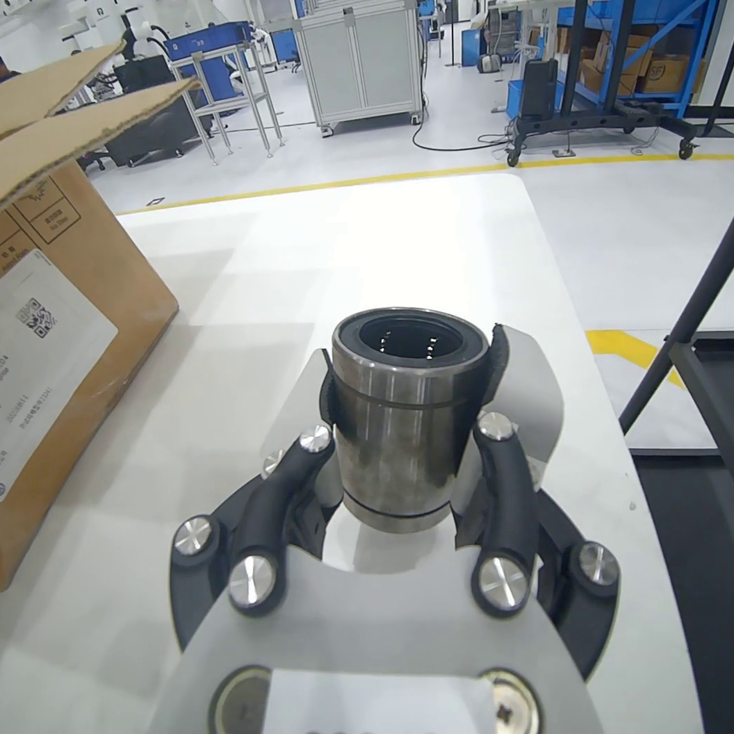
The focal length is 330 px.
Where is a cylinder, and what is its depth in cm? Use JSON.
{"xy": [411, 370], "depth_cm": 9.0}
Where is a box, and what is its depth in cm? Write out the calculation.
Location: (664, 77)
Edges: (665, 56), (665, 93)
Apparent size = 93 - 56 = 37 px
Real size ≈ 22.7 cm
Depth = focal length × real size / apparent size = 330 × 22.7 / 37 = 202.5 cm
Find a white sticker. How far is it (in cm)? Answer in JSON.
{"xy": [31, 340], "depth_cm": 18.3}
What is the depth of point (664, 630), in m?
0.121
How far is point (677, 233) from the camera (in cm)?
125.7
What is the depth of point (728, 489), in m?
0.578
